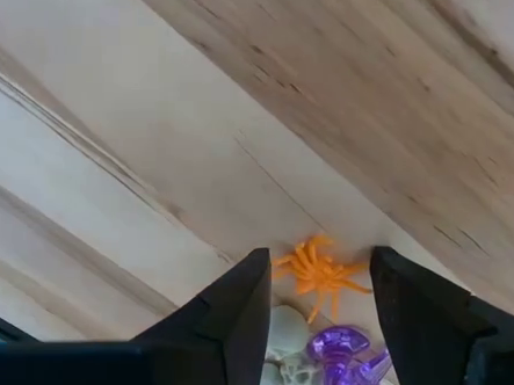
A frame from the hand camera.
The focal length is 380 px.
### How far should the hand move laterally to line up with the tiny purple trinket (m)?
0.010 m to the right or so.

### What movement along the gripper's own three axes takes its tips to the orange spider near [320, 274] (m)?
Head 0.002 m to the left, 0.001 m down and 0.004 m back.

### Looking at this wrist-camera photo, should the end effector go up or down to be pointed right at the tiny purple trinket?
Move the hand down.

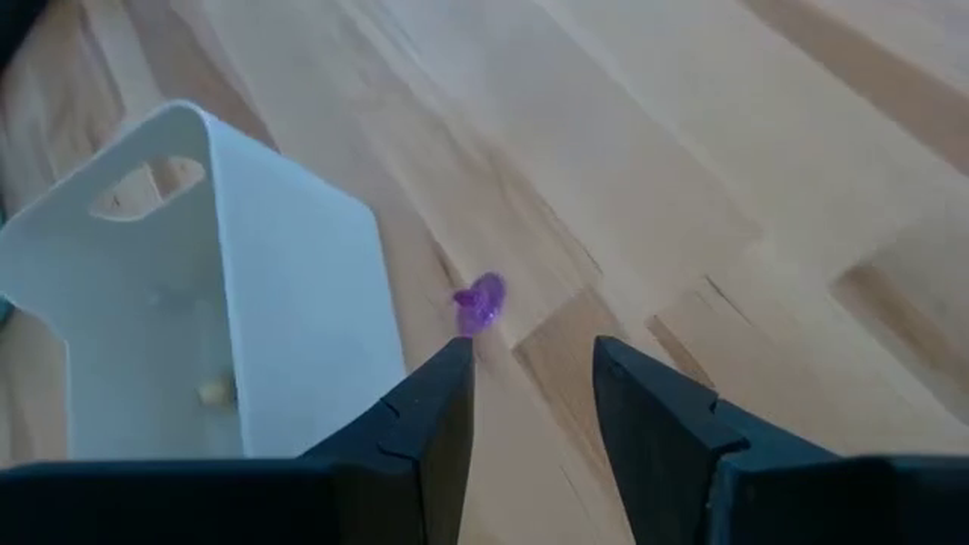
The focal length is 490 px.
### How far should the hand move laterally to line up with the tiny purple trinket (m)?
0.016 m to the left or so.

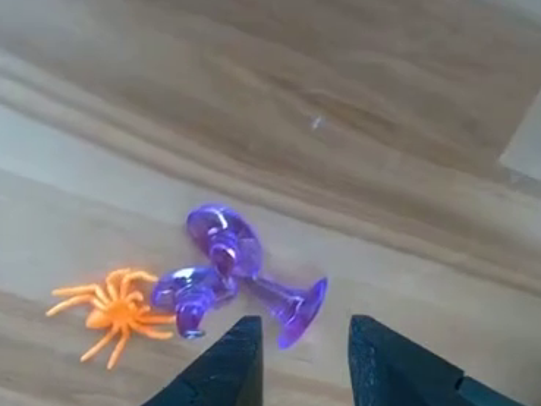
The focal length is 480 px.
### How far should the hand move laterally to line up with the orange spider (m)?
0.053 m to the left or so.

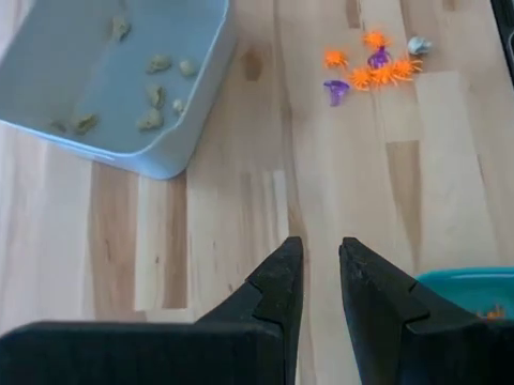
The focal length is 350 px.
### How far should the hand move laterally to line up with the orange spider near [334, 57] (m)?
0.031 m to the right or so.

